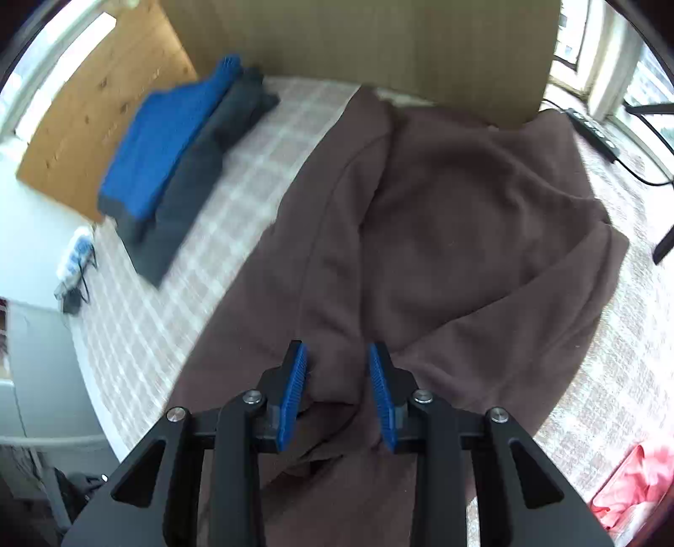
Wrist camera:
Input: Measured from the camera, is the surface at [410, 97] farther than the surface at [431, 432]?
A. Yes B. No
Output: A
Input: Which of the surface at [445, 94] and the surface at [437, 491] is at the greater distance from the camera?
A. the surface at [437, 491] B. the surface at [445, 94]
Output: B
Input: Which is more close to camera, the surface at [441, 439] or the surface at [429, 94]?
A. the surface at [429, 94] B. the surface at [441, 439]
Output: B
